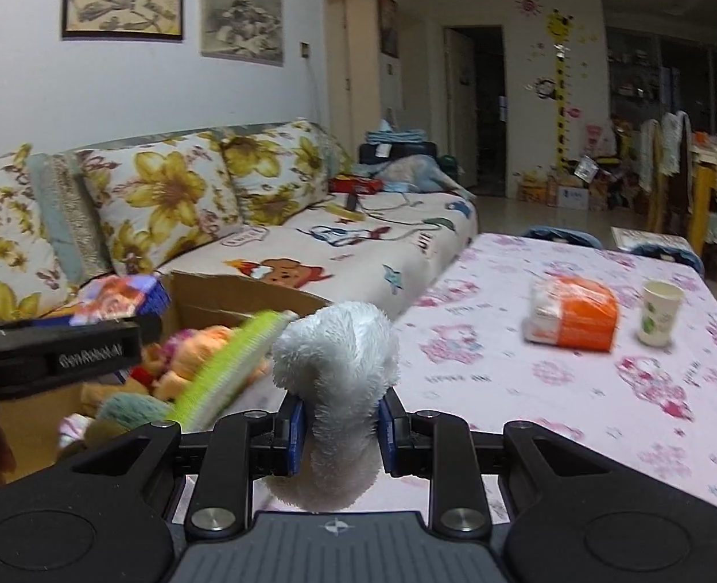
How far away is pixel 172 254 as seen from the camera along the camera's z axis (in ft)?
3.31

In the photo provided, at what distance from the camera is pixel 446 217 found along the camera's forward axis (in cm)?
148.6

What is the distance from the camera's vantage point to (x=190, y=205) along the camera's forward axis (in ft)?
3.46

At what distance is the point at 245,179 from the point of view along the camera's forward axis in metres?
1.30

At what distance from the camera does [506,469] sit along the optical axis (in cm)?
8.2

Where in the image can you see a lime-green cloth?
(227, 371)

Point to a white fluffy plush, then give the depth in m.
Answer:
(339, 365), 0.101 m

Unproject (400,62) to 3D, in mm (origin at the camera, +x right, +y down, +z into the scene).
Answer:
(365, -1899, 3174)

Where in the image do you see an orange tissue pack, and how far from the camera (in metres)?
[574, 316], 0.405 metres

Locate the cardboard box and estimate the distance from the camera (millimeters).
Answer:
(227, 296), 330 millimeters

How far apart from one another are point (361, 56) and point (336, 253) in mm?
2245

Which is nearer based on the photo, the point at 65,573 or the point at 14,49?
the point at 65,573

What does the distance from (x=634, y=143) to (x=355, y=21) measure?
2690 mm

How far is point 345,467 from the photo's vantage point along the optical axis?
110mm

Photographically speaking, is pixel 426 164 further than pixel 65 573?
Yes

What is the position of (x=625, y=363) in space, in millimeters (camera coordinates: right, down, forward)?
(284, 76, 384)

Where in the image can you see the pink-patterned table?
[623, 388]

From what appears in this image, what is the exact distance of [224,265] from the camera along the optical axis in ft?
3.30

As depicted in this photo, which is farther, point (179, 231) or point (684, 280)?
point (179, 231)

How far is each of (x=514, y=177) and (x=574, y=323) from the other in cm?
380.8

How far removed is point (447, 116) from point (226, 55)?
2941 mm

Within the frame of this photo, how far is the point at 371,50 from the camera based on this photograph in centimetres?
269.0
